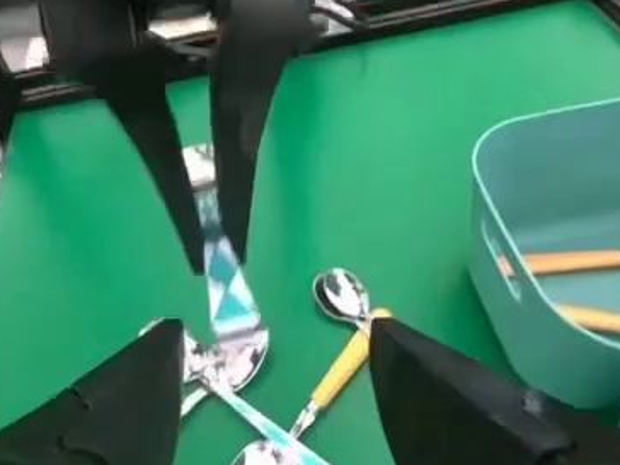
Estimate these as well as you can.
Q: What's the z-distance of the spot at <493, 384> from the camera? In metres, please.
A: 0.080 metres.
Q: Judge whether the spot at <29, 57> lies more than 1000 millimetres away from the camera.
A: Nope.
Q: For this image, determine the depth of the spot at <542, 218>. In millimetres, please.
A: 481 millimetres.
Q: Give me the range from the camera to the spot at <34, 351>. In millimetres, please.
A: 435 millimetres.
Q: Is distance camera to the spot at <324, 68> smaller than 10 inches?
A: Nope.
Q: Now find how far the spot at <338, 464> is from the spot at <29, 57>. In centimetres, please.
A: 65.6 centimetres.
